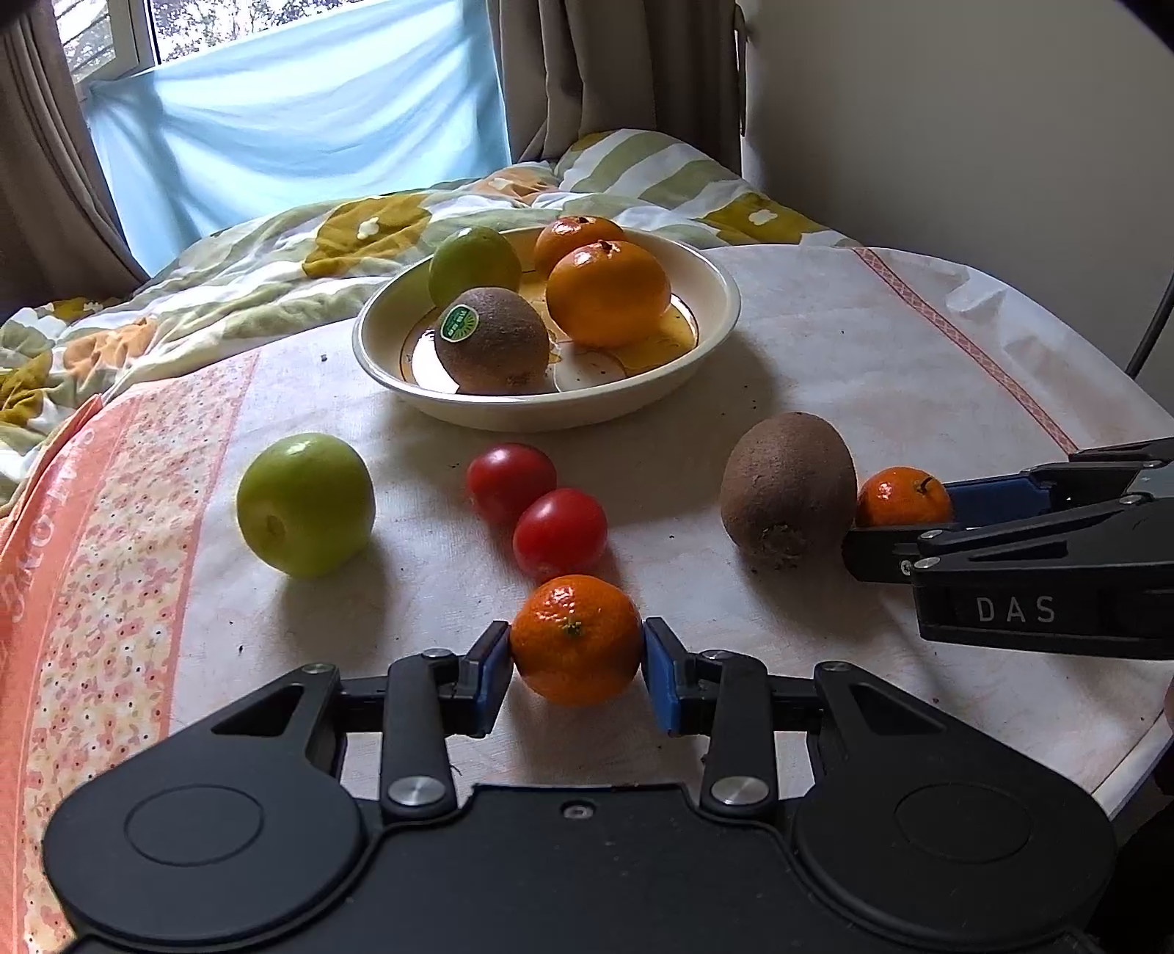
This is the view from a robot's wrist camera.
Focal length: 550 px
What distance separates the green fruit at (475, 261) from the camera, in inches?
10.7 in.
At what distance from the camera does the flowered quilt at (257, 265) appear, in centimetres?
85.9 cm.
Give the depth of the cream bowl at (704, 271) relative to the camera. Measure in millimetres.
283 mm.
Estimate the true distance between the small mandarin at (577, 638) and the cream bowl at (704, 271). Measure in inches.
9.3 in.
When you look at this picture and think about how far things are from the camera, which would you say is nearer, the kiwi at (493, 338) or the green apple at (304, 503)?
The green apple.
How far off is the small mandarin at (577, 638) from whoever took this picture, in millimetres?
132 mm.
